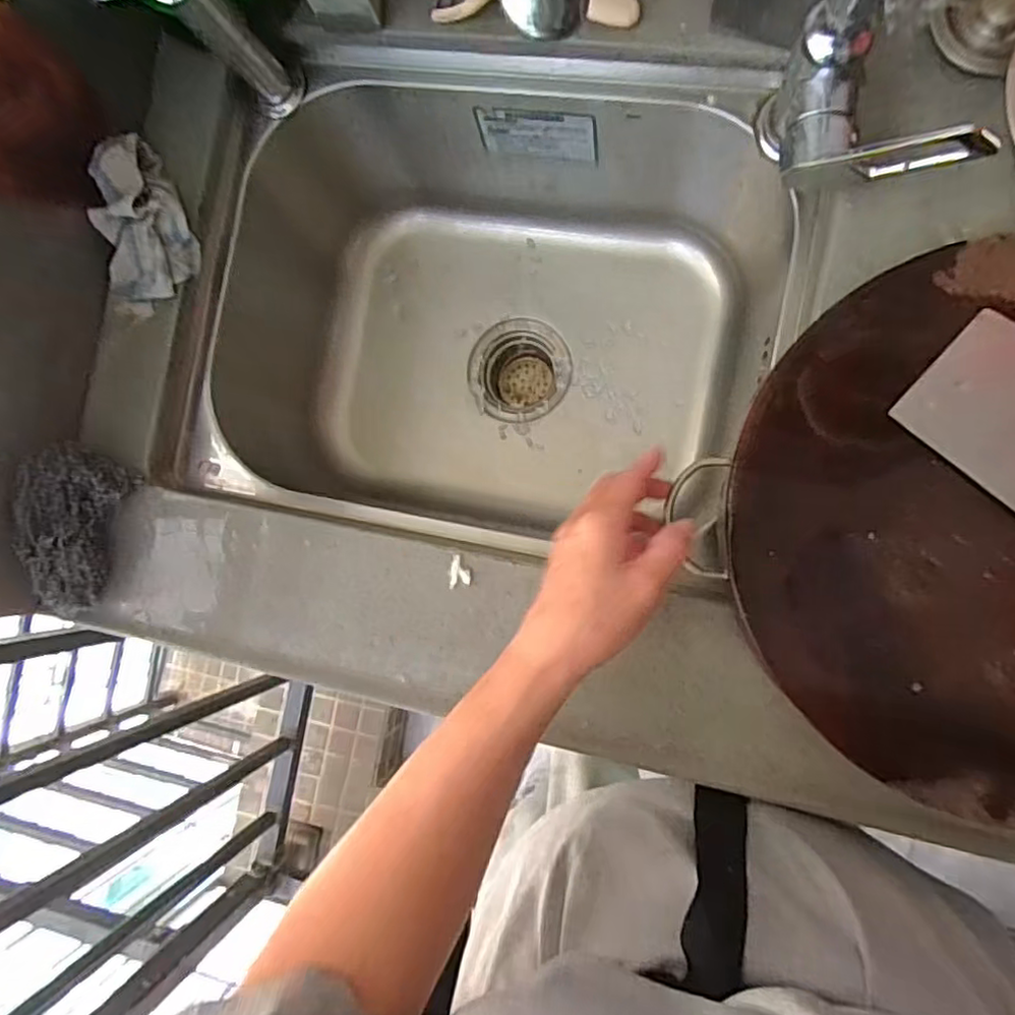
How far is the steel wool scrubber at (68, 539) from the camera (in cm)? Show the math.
Edge pixels: (70, 446), (70, 613)
True span ≈ 12.2 cm
Span in pixels = 613 − 446 = 167 px
Focal length ≈ 640 px
Depth = focal length × true span / span in pixels = 640 × 12.2 / 167 = 46.8 cm
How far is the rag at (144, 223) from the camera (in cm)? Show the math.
Edge pixels: (104, 140), (152, 312)
True span ≈ 13.4 cm
Span in pixels = √((152 − 104)² + (312 − 140)²) = 179 px
Depth = focal length × true span / span in pixels = 640 × 13.4 / 179 = 47.9 cm
